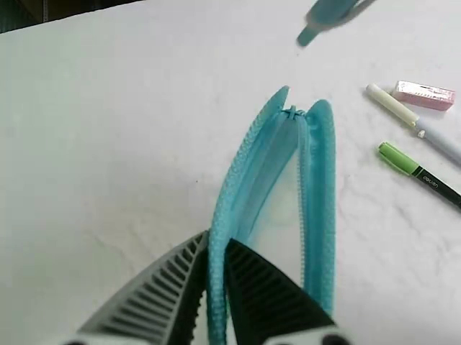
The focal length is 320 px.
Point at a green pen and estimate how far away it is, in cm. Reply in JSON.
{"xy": [403, 164], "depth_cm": 32.6}
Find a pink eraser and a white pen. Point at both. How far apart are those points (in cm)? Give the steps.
Pink eraser: at (423, 95), depth ≈ 34.8 cm
White pen: at (403, 115), depth ≈ 35.2 cm
Difference in the image plane ≈ 2.9 cm
Depth difference = 35.2 - 34.8 = 0.4 cm
Total distance = √(difference in the image plane² + depth difference²) = √(2.9² + 0.4²) = 2.9 cm
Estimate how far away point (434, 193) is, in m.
0.320
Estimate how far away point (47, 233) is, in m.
0.337
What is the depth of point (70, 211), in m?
0.344
